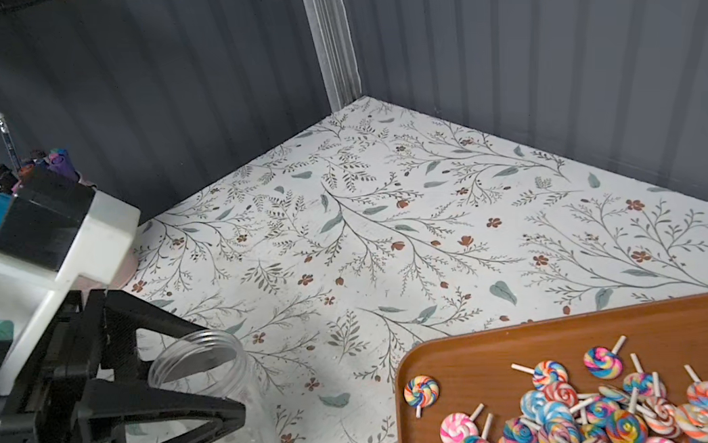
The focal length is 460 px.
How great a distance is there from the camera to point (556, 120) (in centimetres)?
54.3

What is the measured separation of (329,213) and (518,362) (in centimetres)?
29.8

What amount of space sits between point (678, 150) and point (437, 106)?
13.56 inches

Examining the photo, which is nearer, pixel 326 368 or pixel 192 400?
pixel 192 400

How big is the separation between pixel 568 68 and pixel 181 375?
47.5cm

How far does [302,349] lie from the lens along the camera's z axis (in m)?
0.414

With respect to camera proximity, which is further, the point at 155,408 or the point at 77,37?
the point at 77,37

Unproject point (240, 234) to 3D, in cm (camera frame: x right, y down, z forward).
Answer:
(-13.6, 1.8, 57.7)

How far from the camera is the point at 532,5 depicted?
0.507 meters

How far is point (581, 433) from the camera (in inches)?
10.90

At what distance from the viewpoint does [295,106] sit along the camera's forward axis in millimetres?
818

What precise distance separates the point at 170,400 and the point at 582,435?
9.89 inches

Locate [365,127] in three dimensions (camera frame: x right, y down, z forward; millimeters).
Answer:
(22, -132, 724)

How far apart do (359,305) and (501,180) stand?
23.1cm

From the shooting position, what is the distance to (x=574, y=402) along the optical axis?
11.65 inches

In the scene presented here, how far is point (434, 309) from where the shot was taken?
41.0 cm

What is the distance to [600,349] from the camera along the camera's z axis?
1.066 ft

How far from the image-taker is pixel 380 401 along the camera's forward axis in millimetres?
352

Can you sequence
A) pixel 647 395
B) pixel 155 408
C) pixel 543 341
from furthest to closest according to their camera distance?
pixel 543 341
pixel 647 395
pixel 155 408

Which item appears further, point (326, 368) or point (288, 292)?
point (288, 292)

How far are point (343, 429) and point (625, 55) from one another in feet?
1.397

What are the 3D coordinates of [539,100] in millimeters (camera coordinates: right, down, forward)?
(228, -136, 552)

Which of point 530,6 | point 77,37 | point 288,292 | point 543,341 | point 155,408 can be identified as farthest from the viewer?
point 77,37
